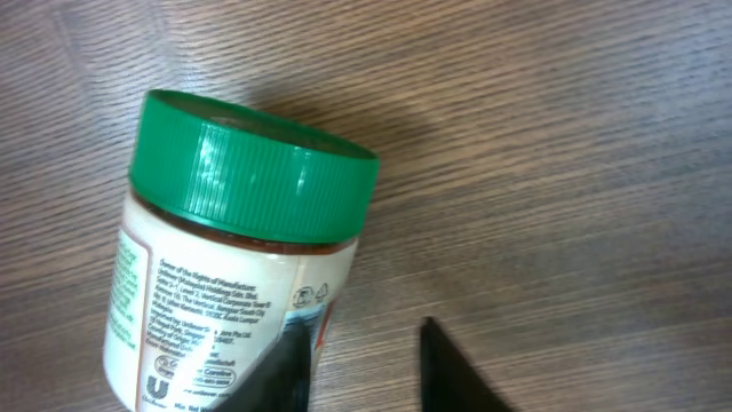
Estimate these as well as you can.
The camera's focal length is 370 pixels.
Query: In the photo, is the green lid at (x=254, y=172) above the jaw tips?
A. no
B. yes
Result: B
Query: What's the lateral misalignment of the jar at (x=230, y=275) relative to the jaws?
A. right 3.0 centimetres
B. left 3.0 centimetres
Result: B
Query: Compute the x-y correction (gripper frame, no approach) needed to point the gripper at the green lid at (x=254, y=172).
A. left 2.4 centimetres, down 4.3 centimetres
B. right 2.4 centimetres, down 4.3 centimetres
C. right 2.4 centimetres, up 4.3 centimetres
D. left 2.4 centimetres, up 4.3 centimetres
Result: D
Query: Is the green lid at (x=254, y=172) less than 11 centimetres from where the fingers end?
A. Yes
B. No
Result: A
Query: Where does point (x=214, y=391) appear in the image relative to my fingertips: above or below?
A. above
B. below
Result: B
